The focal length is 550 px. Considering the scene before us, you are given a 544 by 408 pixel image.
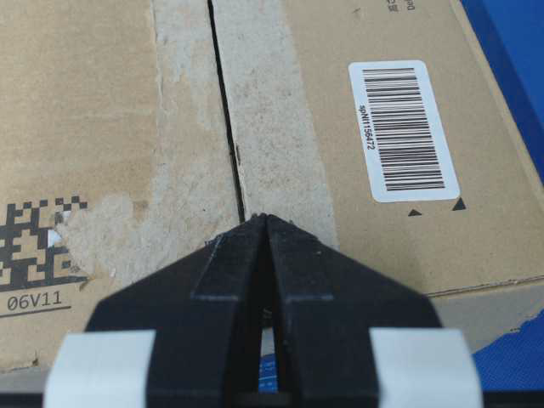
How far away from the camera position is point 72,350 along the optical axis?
0.263ft

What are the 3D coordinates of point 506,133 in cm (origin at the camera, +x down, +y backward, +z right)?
(-2.5, -17.8, 7.7)

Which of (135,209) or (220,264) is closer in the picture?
(220,264)

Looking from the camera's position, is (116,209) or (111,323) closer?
(111,323)

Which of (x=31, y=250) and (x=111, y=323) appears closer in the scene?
(x=111, y=323)

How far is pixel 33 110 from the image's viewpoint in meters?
0.18

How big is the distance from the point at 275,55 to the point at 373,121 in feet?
0.14

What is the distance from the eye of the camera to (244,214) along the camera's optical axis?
0.536 ft

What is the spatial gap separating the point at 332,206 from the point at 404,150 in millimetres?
30

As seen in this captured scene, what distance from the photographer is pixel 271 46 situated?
19.1cm

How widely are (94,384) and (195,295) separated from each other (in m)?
0.03

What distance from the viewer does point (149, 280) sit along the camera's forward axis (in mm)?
107

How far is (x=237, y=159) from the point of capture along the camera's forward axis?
17.0cm

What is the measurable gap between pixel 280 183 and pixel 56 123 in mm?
74

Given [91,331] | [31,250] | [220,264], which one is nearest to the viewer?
[91,331]

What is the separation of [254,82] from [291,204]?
4.7cm

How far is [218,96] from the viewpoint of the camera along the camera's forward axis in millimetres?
181

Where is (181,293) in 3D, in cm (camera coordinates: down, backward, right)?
(1.5, -10.0, -1.6)

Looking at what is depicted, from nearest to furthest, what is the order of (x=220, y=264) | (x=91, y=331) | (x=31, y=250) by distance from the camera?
(x=91, y=331) → (x=220, y=264) → (x=31, y=250)

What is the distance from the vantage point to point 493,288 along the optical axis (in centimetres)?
15.3

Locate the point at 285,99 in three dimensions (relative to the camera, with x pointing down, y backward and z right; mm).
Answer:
(-37, -181, 5)

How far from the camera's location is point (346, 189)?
167 millimetres
